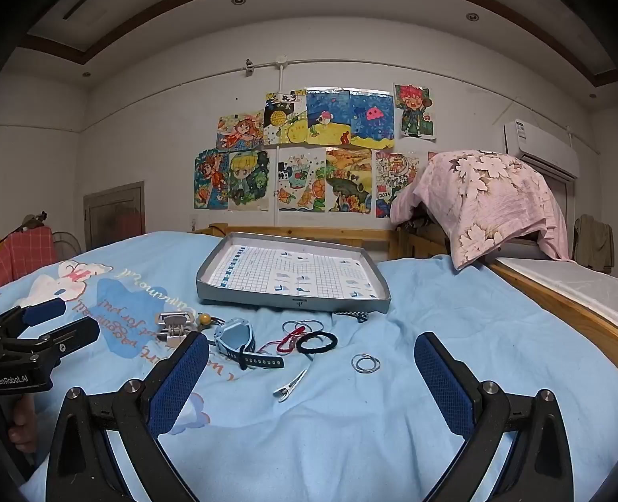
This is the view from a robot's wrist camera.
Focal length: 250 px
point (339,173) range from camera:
1310 millimeters
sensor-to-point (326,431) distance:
157 millimeters
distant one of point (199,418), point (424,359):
Point (199,418)
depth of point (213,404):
187 millimeters
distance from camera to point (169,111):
1336 millimeters
